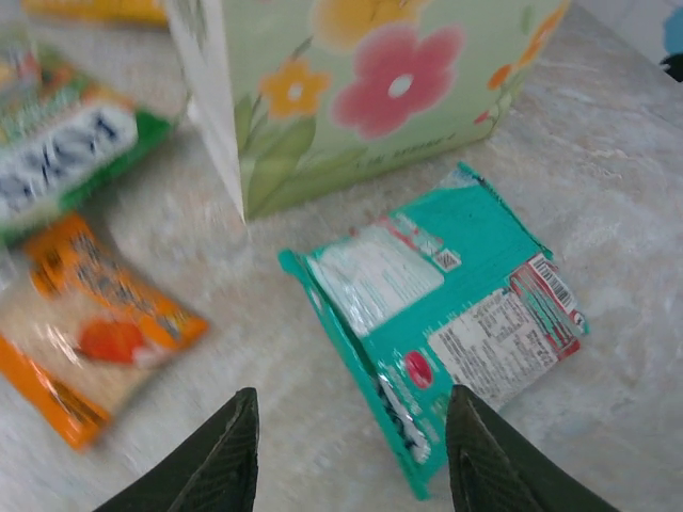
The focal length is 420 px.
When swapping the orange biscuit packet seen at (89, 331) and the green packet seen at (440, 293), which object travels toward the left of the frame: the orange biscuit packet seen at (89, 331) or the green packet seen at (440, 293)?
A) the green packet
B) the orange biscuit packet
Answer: A
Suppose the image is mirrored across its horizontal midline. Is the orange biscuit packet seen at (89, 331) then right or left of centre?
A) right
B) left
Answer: B
